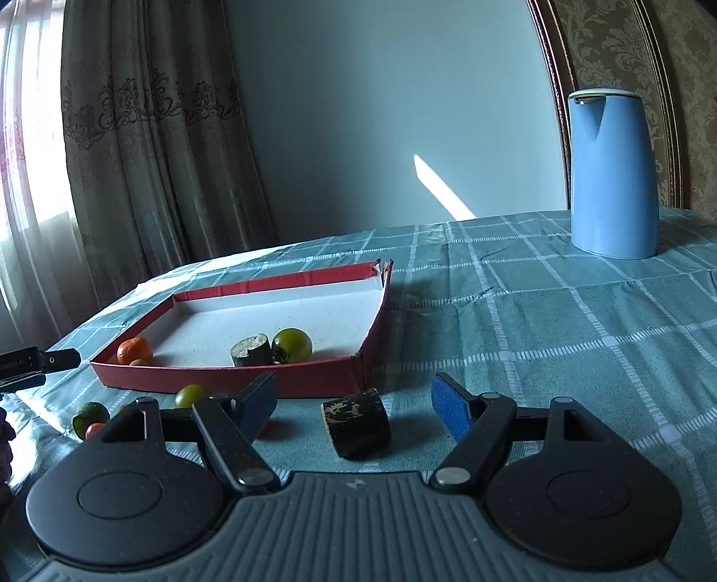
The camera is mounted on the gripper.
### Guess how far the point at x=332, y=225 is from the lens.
133.6 cm.

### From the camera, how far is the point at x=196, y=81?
106.0 cm.

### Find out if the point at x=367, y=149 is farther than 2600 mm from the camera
No.

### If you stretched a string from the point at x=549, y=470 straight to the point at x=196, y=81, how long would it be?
153.7 cm.

